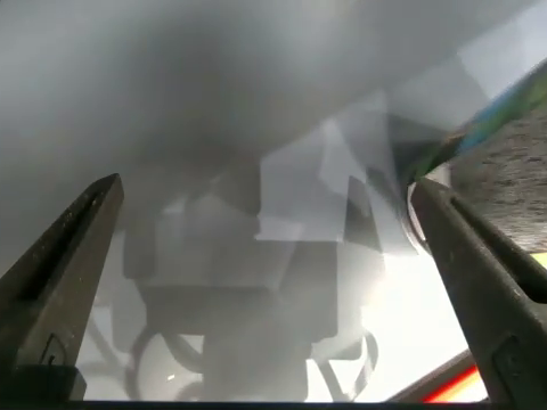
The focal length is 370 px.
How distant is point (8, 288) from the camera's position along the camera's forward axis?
75 millimetres

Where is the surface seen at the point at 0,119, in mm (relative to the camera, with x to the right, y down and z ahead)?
(-144, -45, 183)

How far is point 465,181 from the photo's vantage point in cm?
12.6

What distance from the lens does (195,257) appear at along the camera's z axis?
170 millimetres

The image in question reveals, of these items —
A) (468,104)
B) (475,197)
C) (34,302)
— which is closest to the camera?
(34,302)

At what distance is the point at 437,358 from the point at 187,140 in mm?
149

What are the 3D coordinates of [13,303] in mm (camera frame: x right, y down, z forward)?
(-53, 20, 71)

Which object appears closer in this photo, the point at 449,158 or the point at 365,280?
the point at 449,158

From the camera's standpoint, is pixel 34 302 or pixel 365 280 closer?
pixel 34 302

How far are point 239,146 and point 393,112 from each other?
0.076 meters

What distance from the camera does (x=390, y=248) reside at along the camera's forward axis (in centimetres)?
17.3

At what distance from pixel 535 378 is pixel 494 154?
6.0 cm

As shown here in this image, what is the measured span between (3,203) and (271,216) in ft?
0.437

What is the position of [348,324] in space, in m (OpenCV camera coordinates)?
(0.032, 0.052, 0.165)

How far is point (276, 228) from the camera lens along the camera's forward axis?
174mm

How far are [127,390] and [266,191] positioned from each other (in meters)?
0.108

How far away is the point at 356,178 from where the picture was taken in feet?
0.590

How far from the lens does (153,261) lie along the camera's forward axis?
0.169m

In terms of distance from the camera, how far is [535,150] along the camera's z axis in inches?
3.79

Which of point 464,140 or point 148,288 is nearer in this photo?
point 464,140

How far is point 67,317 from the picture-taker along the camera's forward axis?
8.2 centimetres

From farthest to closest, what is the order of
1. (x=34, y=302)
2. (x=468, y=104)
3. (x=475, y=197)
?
(x=468, y=104), (x=475, y=197), (x=34, y=302)

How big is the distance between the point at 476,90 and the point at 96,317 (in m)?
0.210
